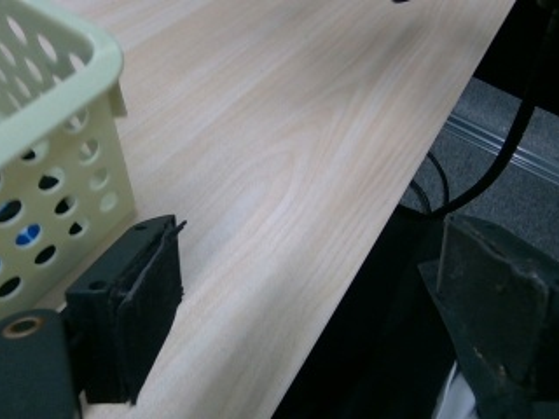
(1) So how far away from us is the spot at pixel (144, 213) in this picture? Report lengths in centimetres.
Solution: 17.8 cm.
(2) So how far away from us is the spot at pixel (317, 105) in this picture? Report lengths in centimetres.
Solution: 23.4 cm.
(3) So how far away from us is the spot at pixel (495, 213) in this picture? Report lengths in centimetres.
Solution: 118.9 cm.
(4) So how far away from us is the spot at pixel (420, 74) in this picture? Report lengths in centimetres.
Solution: 26.6 cm.
